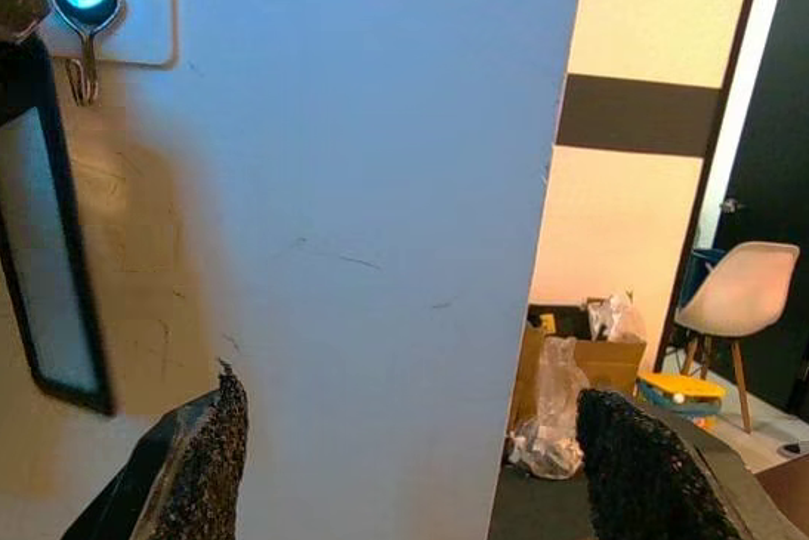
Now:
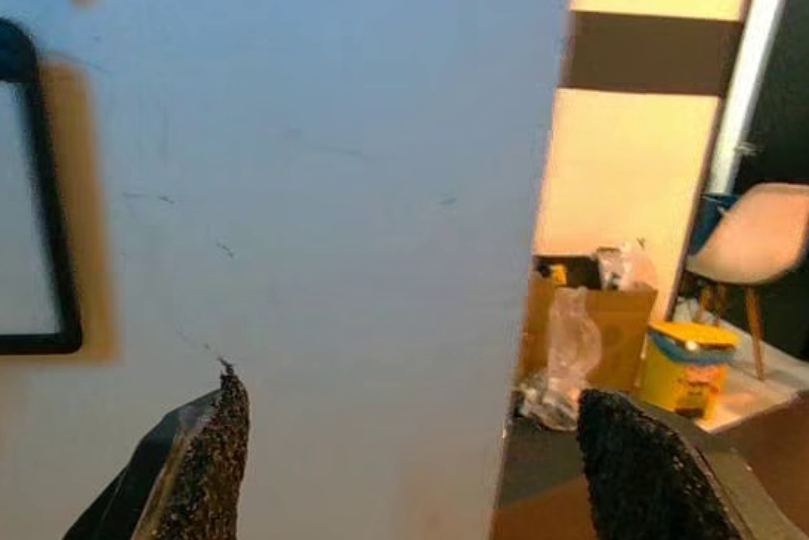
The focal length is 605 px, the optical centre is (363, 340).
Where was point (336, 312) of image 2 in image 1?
[333, 403]
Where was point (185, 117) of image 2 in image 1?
[200, 225]
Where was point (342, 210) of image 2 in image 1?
[342, 311]
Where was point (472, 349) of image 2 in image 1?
[460, 439]
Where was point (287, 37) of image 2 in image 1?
[297, 158]
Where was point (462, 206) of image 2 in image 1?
[453, 308]
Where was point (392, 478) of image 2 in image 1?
out of view
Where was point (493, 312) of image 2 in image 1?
[480, 405]
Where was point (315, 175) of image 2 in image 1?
[318, 278]
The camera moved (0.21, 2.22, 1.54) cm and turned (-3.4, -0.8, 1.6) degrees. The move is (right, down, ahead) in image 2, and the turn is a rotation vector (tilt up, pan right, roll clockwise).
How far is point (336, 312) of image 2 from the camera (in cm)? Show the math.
In image 1: (333, 403)
Lens distortion: small
Without the rotation = (333, 403) rotated by (3.4, 0.8, -1.6) degrees = (343, 368)
Disparity in y = 368 − 312 = 56 px
Pixels from centre = 368 − 340 = 28 px
Depth = (focal length × move down − pixels from centre × move ahead) ÷ disparity = (605 × 2.22 − 28 × 1.54) ÷ 56 = (1343.1 − 43.12) ÷ 56 = 1299.98 ÷ 56 = 23.2 cm
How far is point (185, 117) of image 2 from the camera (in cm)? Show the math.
In image 1: (200, 225)
Lens distortion: small
Without the rotation = (200, 225) rotated by (3.4, 0.8, -1.6) degrees = (203, 192)
Disparity in y = 192 − 117 = 75 px
Pixels from centre = 192 − 340 = -148 px
Depth = (focal length × move down − pixels from centre × move ahead) ÷ disparity = (605 × 2.22 − (-148) × 1.54) ÷ 75 = (1343.1 − (-227.92)) ÷ 75 = 1571.02 ÷ 75 = 20.9 cm
